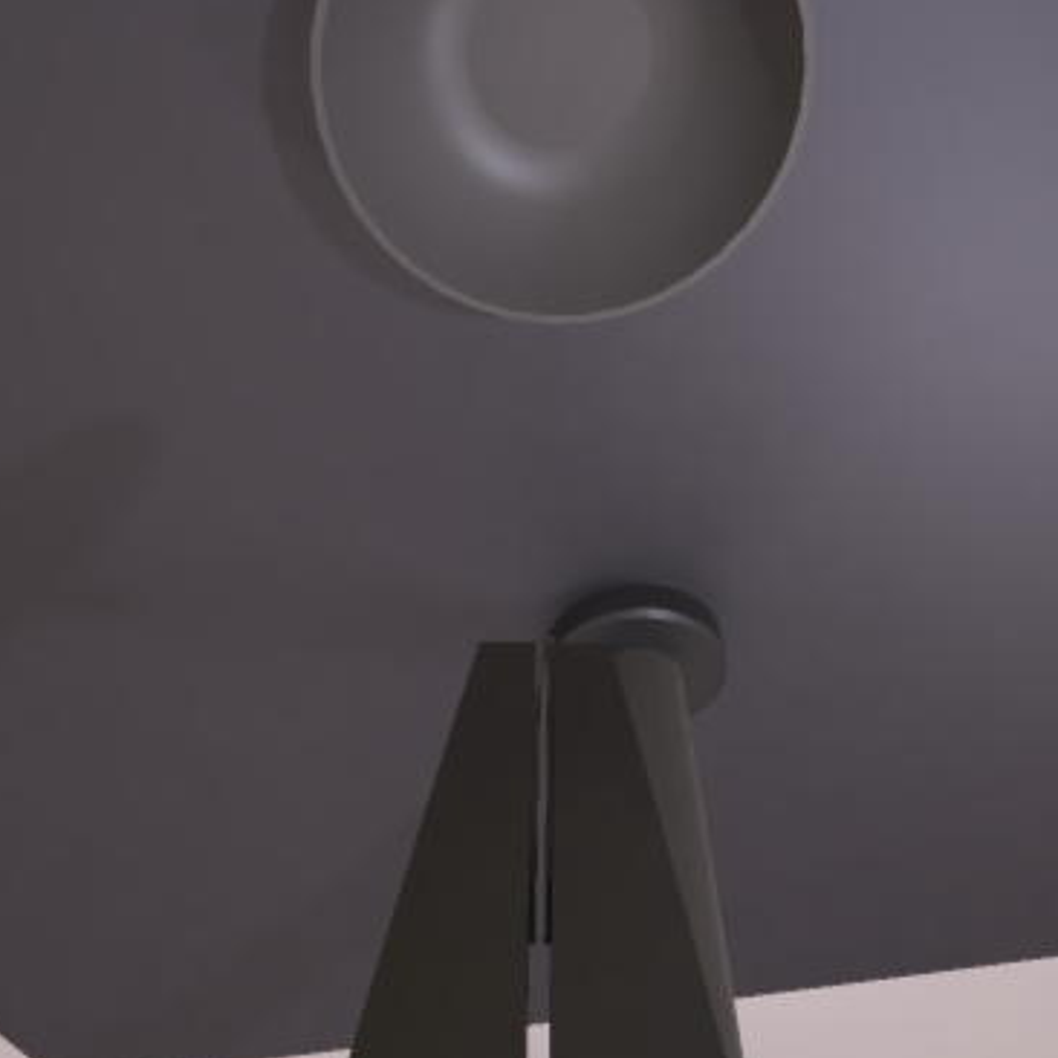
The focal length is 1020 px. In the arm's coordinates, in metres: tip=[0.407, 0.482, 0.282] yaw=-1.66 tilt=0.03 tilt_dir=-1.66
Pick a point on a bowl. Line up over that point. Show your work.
Bowl: at (562, 65)
Spot straight below the gripper: (528, 87)
Offset right in the image ≈ 0.010 m
Offset up in the image ≈ 0.007 m
Image right, in the arm's axes = (cos(yaw), sin(yaw)) = (cos(-1.66), sin(-1.66)) = (-0.089, -0.996)
Image up, in the arm's axes = (-sin(yaw), cos(yaw)) = (0.996, -0.089)
Move = offset right × image right + offset up × image up = 0.010 × (-0.089, -0.996) + 0.007 × (0.996, -0.089) = (0.006, -0.011) m
Goal = tip + move = (0.407, 0.482) + (0.006, -0.011) = (0.413, 0.471) m
Length of the move = √(0.006² + (-0.011)²) = 0.013 m
Lined up already (within 0.02 m)? 0.013 < 0.02, so yes
